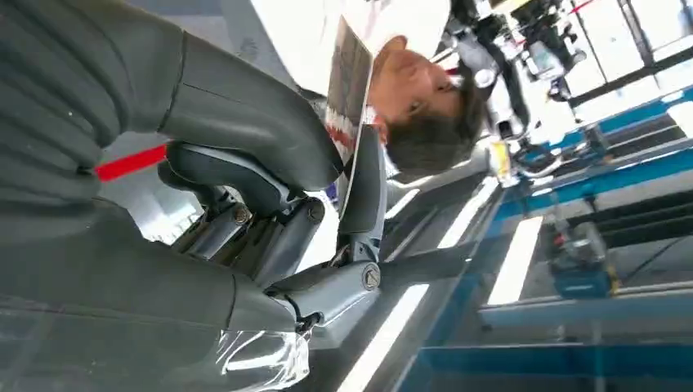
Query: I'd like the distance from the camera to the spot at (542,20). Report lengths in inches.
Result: 140.5in or so.
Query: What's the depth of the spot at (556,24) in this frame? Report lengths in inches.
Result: Roughly 138.8in from the viewpoint.
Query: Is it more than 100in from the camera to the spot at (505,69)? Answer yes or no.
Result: No.
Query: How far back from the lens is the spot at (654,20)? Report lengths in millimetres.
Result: Roughly 5426mm from the viewpoint.
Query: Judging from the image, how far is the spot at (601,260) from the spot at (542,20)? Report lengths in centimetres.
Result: Best guess: 278.6cm.
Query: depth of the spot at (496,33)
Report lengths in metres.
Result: Its depth is about 1.814m.
